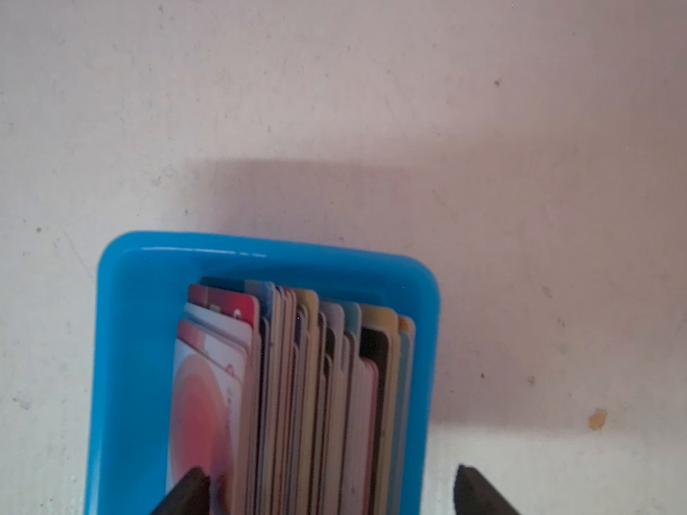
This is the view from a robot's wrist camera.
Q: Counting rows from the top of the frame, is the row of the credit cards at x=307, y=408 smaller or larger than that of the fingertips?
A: smaller
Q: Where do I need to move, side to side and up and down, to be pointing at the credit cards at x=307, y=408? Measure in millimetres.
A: 4 mm to the left / 23 mm up
